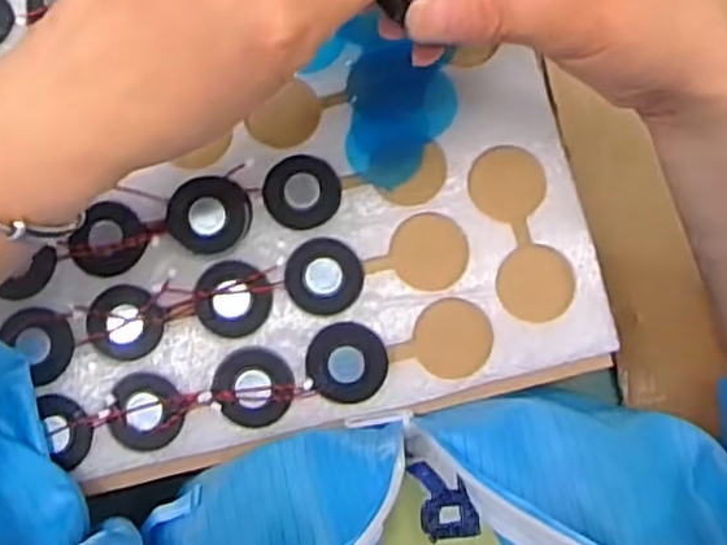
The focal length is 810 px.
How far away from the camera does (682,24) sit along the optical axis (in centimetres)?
27.7

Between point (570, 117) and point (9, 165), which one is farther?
point (570, 117)

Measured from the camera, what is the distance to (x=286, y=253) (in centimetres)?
35.9

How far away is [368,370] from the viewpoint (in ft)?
1.15

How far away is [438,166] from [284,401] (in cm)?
12.4

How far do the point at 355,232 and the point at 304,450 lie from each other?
9.8cm

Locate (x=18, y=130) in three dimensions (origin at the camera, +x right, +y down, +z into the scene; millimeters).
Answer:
(-104, -43, 242)

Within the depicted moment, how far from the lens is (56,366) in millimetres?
356

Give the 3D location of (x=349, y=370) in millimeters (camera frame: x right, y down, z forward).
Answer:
(-6, 42, 348)

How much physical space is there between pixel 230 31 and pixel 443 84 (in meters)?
0.16

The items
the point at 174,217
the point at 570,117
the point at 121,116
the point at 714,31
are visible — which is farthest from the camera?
the point at 570,117

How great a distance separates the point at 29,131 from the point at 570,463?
0.760 feet

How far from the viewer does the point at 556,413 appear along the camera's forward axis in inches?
13.42

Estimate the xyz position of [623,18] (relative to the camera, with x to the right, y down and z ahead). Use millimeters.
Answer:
(87, -85, 272)

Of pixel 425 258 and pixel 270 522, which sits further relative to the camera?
pixel 425 258

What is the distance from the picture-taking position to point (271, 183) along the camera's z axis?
36.4cm

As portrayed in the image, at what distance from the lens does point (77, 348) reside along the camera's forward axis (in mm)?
355

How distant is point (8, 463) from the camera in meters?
0.34

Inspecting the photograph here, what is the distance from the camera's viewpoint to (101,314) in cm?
35.9

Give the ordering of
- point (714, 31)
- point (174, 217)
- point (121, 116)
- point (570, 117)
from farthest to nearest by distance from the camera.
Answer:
1. point (570, 117)
2. point (174, 217)
3. point (714, 31)
4. point (121, 116)

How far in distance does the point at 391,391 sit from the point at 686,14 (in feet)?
0.61

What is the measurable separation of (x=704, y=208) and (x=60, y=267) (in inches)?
11.10
